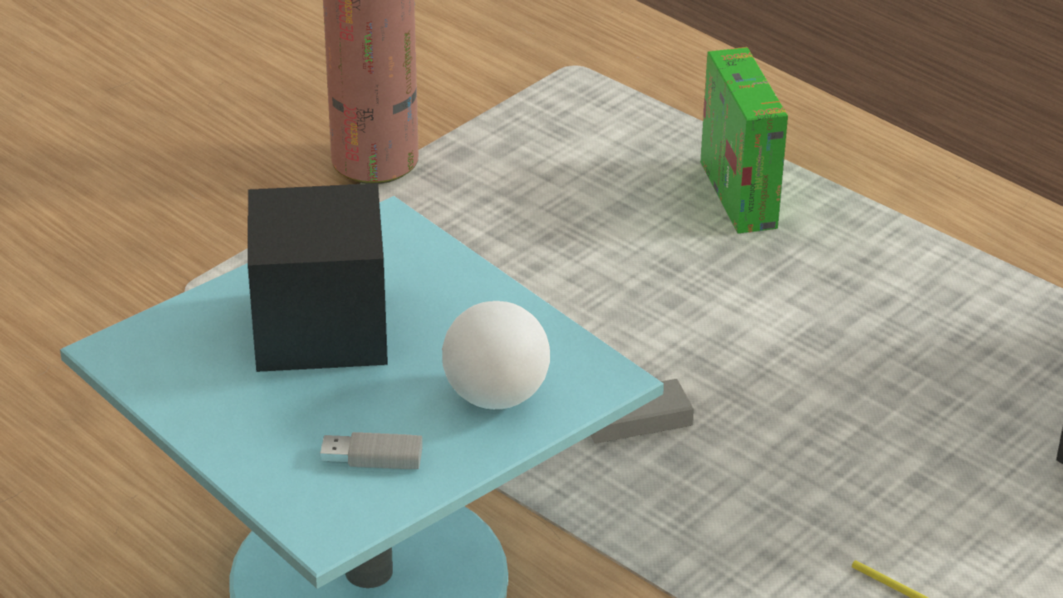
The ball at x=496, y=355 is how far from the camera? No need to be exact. 958 mm
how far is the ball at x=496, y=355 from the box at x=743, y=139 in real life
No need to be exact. 377 mm
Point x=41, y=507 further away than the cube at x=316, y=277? yes
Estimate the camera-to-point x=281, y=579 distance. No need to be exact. 1085 mm
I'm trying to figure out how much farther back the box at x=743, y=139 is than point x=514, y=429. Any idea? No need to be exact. 312 mm
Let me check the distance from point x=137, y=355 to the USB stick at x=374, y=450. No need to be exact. 133 mm
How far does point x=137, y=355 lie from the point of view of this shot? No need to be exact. 1017 mm
